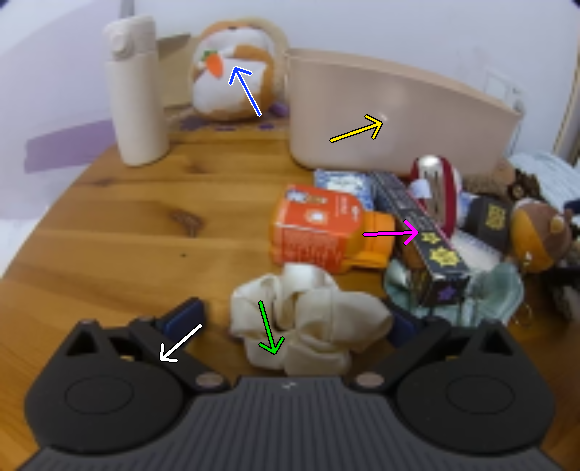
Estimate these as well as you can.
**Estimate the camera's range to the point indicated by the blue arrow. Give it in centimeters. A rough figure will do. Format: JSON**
{"result_cm": 32}

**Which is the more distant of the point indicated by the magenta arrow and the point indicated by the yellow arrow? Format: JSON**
{"result": "point indicated by the yellow arrow"}

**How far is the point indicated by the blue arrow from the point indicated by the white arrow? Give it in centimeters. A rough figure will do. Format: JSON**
{"result_cm": 37}

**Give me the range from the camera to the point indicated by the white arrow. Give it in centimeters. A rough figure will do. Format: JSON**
{"result_cm": 7}

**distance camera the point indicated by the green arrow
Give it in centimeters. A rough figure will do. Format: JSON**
{"result_cm": 11}

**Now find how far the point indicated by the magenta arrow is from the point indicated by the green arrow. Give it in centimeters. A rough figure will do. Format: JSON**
{"result_cm": 10}

